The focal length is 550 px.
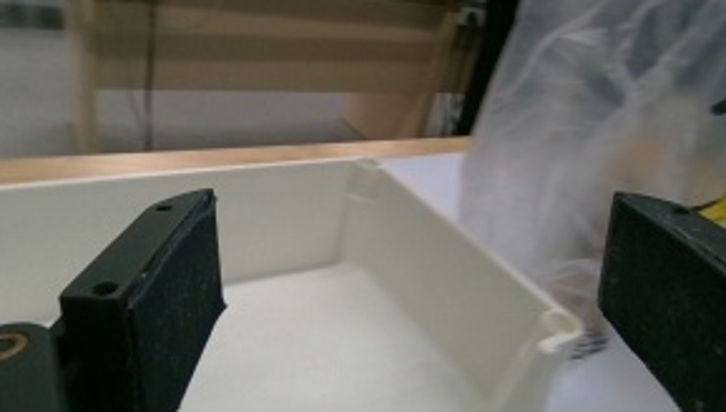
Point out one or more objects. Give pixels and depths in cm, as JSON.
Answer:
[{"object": "bag", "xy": [692, 66], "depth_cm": 25.2}, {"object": "bin", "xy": [352, 330], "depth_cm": 34.6}]

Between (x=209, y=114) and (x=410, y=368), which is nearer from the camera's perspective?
(x=410, y=368)

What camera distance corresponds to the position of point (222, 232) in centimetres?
34.5

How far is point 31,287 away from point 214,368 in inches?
4.26

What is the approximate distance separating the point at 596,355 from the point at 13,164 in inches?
19.40

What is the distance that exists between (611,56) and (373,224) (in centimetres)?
19.2

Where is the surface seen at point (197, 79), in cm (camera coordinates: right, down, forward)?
(-48.6, -37.1, 159.6)

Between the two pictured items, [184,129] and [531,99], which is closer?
[531,99]

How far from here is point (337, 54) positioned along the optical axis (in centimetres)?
178.3

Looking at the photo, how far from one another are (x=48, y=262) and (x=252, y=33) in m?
1.436

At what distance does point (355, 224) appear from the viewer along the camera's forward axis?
1.298 ft

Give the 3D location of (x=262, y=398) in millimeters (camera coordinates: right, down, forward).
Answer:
(-54, 103, 289)

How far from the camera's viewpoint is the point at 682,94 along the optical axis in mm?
259

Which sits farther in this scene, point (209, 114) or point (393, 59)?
point (209, 114)

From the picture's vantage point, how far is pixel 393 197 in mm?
373

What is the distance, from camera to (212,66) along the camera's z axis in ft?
5.251

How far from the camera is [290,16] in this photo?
1.642 m

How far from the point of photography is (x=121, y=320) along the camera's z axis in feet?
0.216
